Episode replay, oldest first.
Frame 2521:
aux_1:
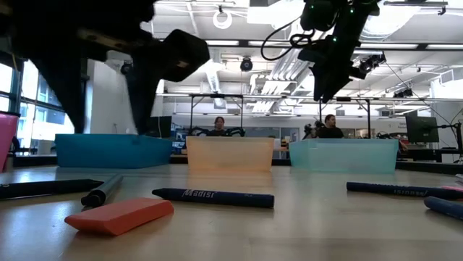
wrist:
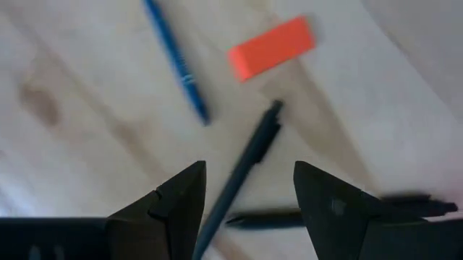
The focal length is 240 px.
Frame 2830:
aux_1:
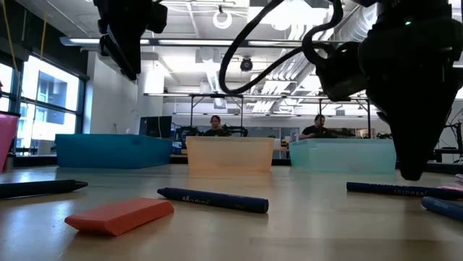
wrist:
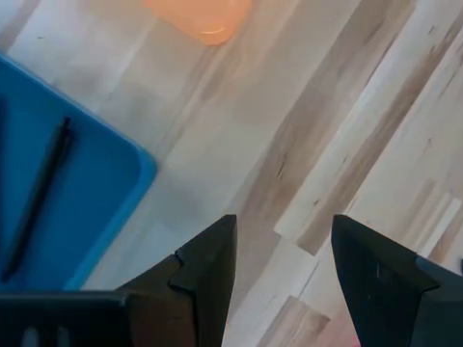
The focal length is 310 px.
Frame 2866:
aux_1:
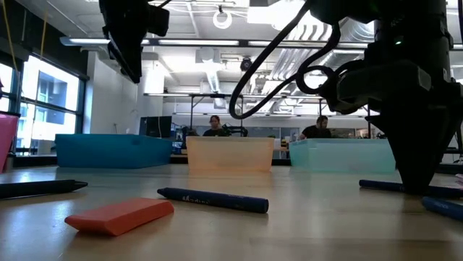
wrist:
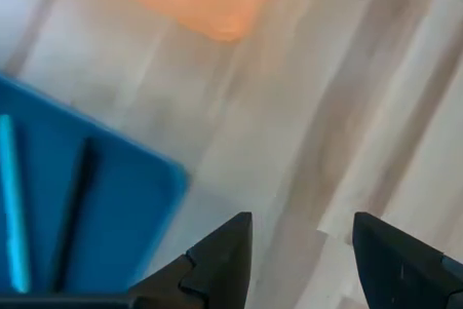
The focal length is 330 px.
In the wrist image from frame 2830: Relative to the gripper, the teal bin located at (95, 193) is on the left.
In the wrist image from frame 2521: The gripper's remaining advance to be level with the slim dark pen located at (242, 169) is four centimetres.
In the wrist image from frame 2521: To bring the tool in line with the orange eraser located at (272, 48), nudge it right.
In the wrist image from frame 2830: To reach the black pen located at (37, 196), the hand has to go left.
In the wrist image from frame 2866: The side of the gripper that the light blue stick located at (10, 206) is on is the left.
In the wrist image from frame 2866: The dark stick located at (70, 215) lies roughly twenty-three centimetres from the fingertips.
